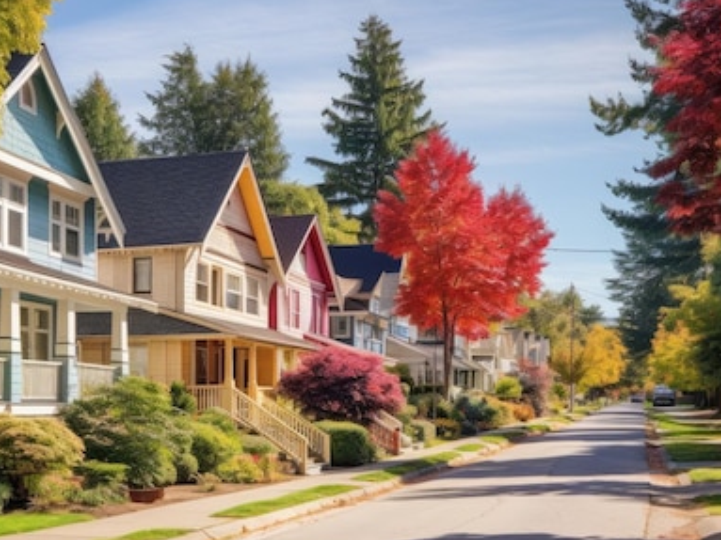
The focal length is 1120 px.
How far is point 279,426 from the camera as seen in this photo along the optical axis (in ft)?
104

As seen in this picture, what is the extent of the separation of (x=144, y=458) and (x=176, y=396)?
27.1ft

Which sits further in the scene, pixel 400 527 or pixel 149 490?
pixel 149 490

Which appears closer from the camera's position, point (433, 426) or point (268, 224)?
point (268, 224)

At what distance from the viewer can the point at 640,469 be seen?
31.3 metres

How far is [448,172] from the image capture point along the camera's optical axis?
5088 centimetres

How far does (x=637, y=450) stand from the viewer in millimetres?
40232

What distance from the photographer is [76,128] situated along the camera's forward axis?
27455 mm

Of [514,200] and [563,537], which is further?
[514,200]

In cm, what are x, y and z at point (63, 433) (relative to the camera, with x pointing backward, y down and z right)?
(-1966, 290, -527)

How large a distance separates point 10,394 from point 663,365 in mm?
64867

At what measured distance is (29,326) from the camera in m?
27.5

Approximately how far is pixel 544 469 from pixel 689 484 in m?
5.76

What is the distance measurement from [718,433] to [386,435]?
65.2ft

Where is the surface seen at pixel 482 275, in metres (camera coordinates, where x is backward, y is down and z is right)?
(-50.74, 0.26, 5.47)

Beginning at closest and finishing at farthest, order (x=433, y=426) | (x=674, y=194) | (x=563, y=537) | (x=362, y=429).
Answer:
(x=674, y=194) → (x=563, y=537) → (x=362, y=429) → (x=433, y=426)

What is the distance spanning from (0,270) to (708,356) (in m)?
31.2

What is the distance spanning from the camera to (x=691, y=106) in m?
11.3

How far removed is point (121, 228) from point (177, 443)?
26.3ft

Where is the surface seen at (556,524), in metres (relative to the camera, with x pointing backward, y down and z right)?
(-17.79, 3.99, 3.07)

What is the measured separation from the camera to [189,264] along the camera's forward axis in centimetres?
3460

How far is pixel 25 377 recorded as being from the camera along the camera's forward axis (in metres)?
24.2

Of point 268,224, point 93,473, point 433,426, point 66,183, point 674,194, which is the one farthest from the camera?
point 433,426
